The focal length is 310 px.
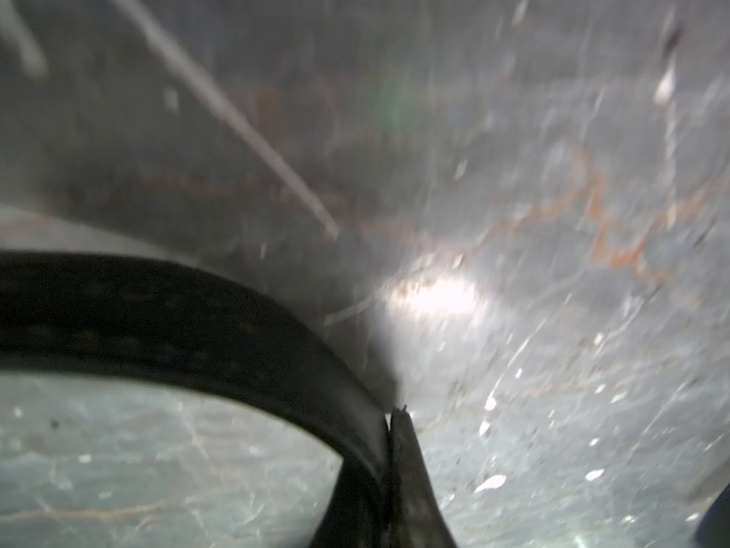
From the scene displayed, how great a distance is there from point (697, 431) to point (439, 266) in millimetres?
146

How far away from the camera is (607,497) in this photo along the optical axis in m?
0.141

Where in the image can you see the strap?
(136, 322)

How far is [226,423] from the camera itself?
93mm

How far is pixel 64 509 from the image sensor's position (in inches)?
4.16

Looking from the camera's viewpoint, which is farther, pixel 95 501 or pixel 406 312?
pixel 95 501

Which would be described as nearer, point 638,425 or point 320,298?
point 320,298

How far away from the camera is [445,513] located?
0.429 feet

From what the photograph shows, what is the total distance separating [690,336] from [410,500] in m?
0.104

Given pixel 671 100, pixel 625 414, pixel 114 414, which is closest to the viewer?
pixel 671 100

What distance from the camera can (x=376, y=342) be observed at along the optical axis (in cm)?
8.3

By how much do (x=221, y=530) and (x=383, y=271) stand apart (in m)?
0.116

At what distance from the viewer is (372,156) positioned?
60 millimetres

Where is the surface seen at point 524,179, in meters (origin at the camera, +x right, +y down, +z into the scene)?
(0.035, -0.020, 0.065)

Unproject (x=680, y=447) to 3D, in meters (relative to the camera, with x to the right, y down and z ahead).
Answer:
(0.137, 0.070, 0.126)

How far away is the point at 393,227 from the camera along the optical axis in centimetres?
6.8

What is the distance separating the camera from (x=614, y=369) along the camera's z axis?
9.8cm

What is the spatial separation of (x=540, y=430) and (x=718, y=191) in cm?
8.6
